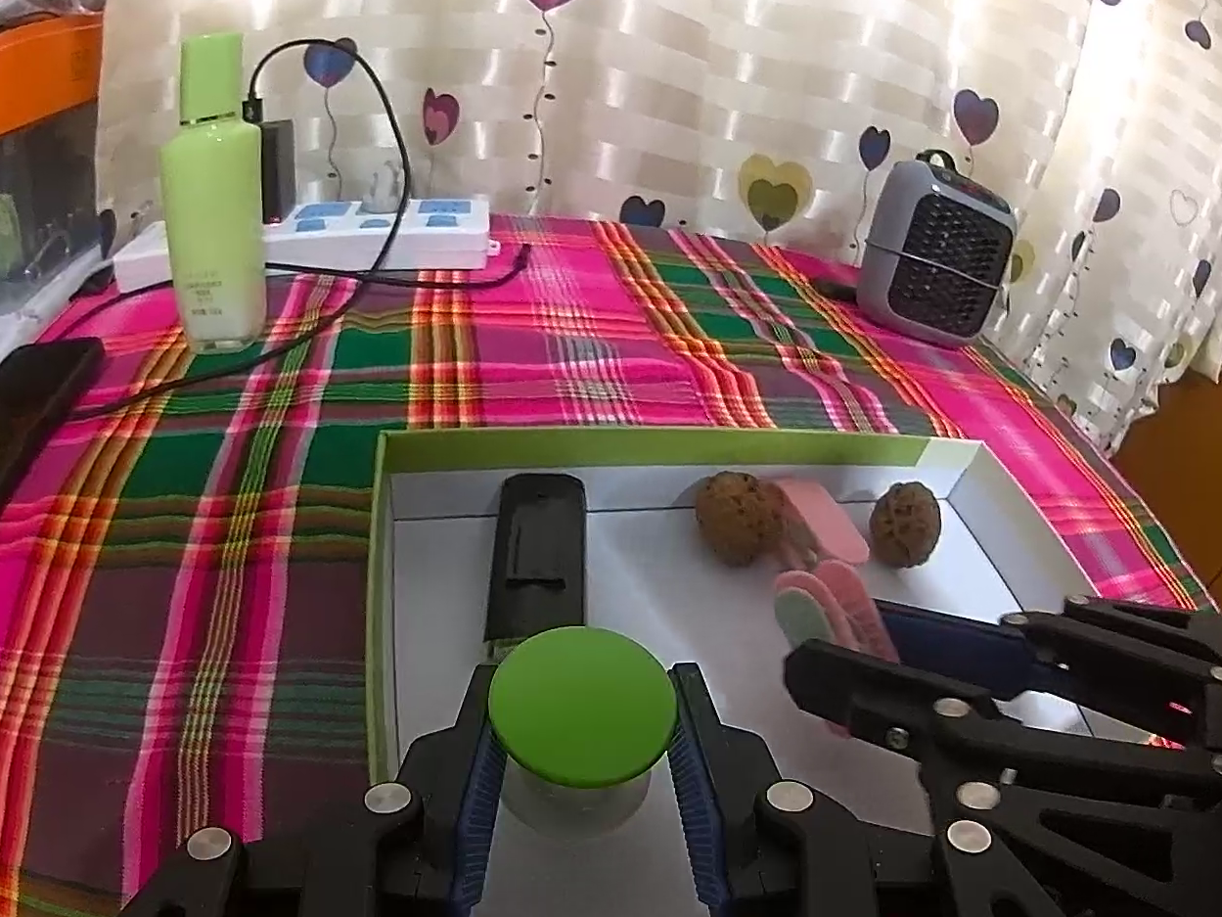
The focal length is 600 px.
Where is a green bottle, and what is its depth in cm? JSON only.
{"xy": [212, 202], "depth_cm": 19.3}
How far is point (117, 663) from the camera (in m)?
0.13
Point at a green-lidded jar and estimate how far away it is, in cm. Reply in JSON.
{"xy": [582, 705], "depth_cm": 10.1}
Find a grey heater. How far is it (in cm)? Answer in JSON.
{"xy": [940, 237], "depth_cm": 32.9}
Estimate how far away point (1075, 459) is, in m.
0.32
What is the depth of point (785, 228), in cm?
50.2
